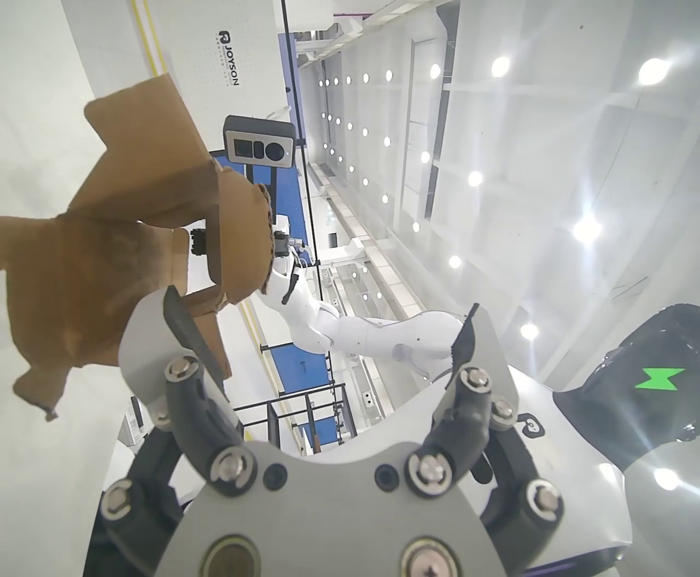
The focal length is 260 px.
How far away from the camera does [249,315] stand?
12.438 feet

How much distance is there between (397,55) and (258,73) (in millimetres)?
4660

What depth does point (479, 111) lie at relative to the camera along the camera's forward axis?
13.648 ft

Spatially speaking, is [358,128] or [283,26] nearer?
[283,26]

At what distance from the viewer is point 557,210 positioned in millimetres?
3566

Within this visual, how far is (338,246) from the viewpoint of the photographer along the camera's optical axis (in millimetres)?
7440

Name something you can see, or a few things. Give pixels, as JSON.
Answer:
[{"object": "carton", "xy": [93, 273]}]

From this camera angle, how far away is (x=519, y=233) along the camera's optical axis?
13.464ft

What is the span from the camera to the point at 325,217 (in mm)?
7389

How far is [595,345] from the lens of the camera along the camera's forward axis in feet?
11.65

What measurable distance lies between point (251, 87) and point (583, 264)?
4686 millimetres

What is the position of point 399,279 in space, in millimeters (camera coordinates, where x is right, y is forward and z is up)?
(1610, 6488, 346)

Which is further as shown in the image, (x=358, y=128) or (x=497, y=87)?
(x=358, y=128)

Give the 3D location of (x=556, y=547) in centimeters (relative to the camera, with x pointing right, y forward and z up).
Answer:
(23.1, 23.7, -26.4)

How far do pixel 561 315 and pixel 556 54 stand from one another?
11.883 ft

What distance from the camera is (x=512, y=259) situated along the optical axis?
14.143ft

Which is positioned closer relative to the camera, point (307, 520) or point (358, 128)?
point (307, 520)

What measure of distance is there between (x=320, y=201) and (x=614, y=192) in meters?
6.07
